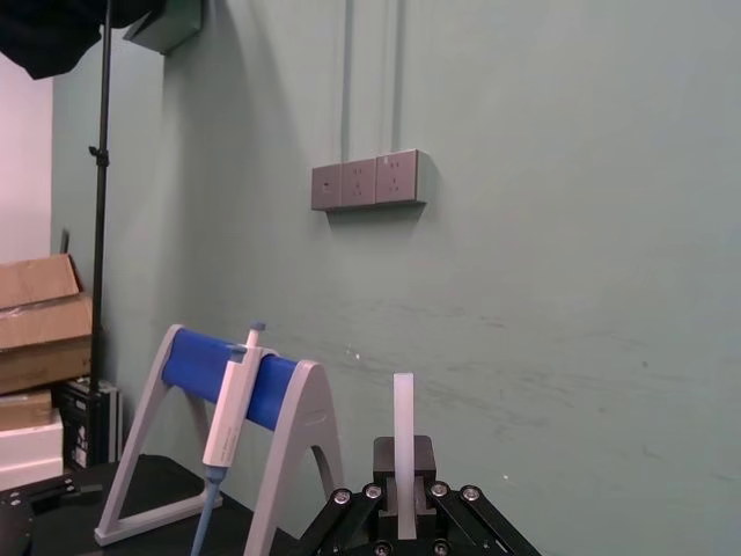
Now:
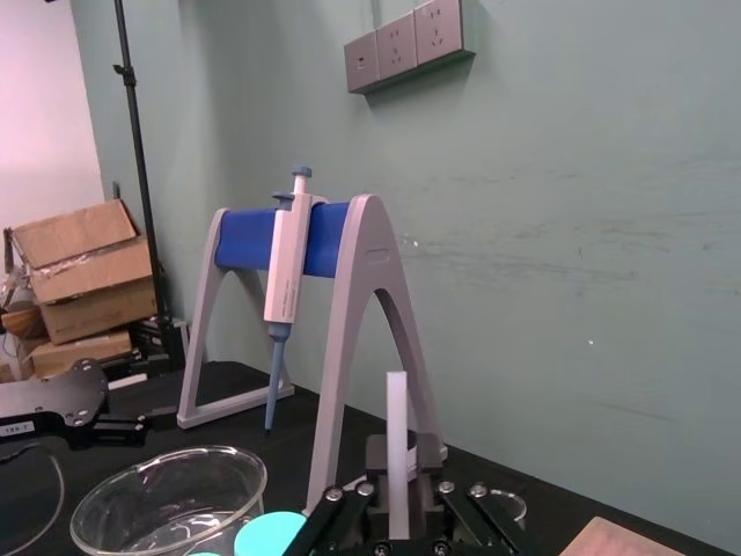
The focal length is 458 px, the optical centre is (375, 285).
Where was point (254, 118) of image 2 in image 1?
[219, 207]
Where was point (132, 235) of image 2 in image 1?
[75, 292]
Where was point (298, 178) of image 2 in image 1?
[252, 332]
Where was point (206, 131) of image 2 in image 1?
[170, 206]
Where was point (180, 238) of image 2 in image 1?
[125, 301]
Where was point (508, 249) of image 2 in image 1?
[440, 379]
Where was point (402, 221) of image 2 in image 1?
[347, 333]
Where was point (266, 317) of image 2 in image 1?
[205, 459]
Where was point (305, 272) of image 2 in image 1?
[247, 418]
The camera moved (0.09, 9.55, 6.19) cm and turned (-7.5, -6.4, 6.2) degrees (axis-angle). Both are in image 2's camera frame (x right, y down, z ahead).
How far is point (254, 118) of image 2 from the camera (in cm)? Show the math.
In image 1: (219, 207)
Lens distortion: small
Without the rotation = (219, 207) rotated by (7.5, 6.4, -6.2) degrees = (260, 162)
Shift in y = 162 − 118 = 44 px
Pixels from centre = 162 − 285 = -123 px
Depth = (focal length × move down − pixels from centre × move ahead) ÷ shift = (458 × 9.55 − (-123) × 6.19) ÷ 44 = (4373.9 − (-761.37)) ÷ 44 = 5135.27 ÷ 44 = 116.7 cm
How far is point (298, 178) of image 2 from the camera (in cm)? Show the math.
In image 1: (252, 332)
Lens distortion: small
Without the rotation = (252, 332) rotated by (7.5, 6.4, -6.2) degrees = (308, 281)
Shift in y = 281 − 178 = 103 px
Pixels from centre = 281 − 285 = -4 px
Depth = (focal length × move down − pixels from centre × move ahead) ÷ shift = (458 × 9.55 − (-4) × 6.19) ÷ 103 = (4373.9 − (-24.76)) ÷ 103 = 4398.66 ÷ 103 = 42.7 cm
